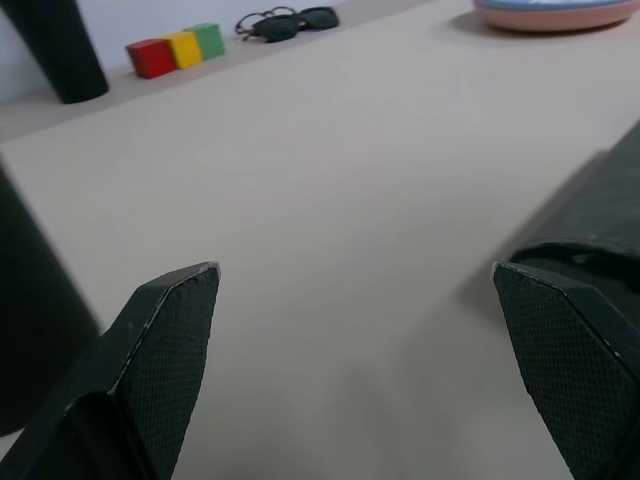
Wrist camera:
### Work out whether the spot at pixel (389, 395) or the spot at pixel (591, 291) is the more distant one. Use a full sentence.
For the spot at pixel (389, 395) versus the spot at pixel (591, 291), the deeper object is the spot at pixel (389, 395).

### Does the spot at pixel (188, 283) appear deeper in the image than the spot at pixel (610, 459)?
yes

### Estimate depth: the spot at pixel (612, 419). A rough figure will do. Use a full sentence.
In camera coordinates, the spot at pixel (612, 419) has a depth of 0.06 meters.

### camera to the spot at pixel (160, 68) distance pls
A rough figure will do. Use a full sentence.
The estimated depth of the spot at pixel (160, 68) from the camera is 0.55 meters.

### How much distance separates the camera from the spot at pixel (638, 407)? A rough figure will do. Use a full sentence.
The photo places the spot at pixel (638, 407) at a depth of 0.06 meters.

